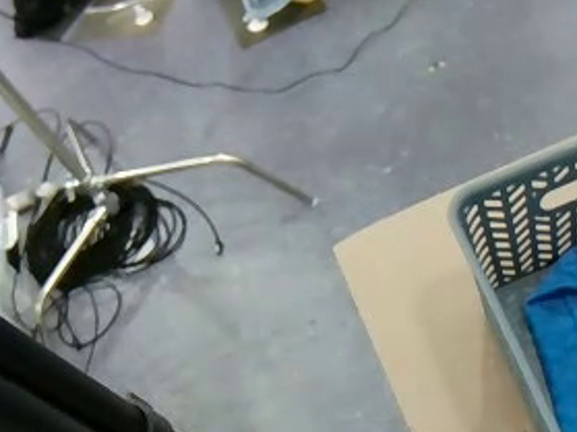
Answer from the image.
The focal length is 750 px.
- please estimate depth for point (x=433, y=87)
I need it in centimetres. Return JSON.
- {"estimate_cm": 188.3}
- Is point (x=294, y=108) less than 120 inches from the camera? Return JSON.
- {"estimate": true}
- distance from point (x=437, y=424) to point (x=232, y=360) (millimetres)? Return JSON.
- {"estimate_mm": 1148}
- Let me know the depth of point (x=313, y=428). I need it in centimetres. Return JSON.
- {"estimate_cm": 149.1}
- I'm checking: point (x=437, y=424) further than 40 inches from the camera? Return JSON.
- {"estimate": false}
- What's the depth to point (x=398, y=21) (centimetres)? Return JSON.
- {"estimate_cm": 206.1}
